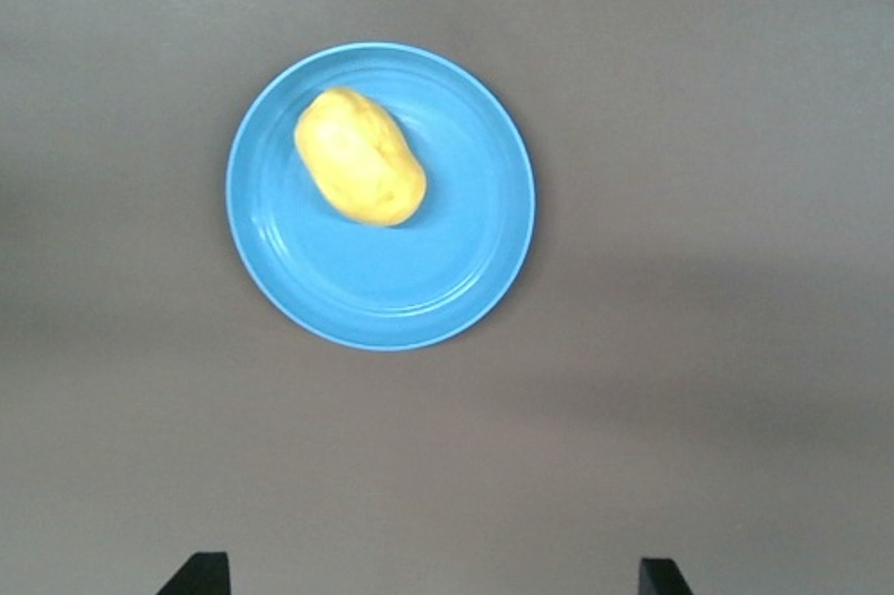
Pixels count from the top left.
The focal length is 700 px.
The light-blue plate @ x=412, y=284 is out of line with the gripper, and to fix that it must be moved in the image to the right.
Sliding the yellow potato over to the light-blue plate @ x=412, y=284 would move it in the image in this vertical direction: down.
Compared with the yellow potato, the jaws are further to the right in the image.
